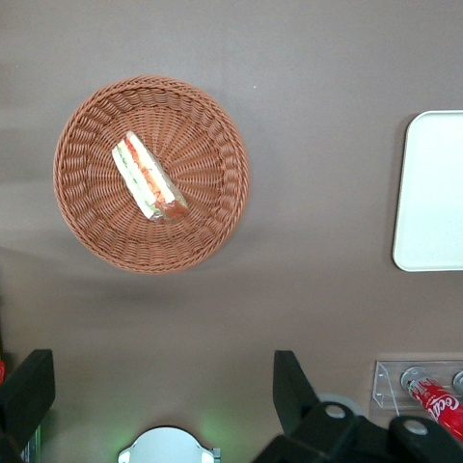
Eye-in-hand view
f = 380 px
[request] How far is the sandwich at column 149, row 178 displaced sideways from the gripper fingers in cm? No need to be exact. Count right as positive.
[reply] -5
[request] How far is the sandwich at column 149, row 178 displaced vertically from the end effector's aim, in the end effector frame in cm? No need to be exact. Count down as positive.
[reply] -7
